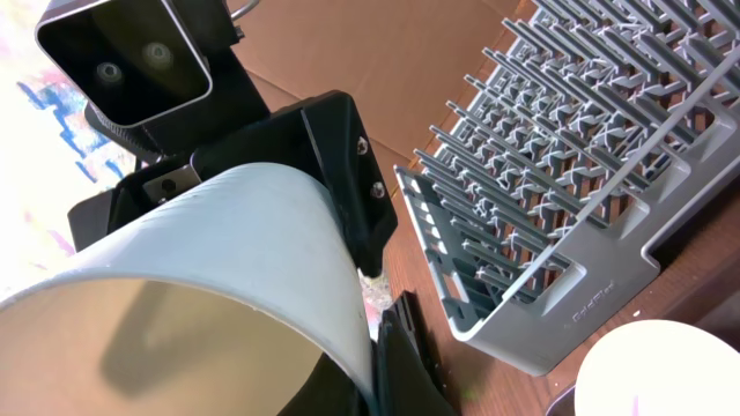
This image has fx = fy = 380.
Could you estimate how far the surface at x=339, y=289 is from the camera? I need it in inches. About 3.3in
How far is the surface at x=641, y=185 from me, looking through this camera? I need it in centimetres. About 29.0cm
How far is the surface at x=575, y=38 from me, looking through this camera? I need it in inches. About 19.7in
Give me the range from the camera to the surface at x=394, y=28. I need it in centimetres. About 77.5cm
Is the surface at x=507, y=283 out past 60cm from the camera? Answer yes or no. No
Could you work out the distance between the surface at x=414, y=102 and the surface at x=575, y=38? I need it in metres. About 0.388m
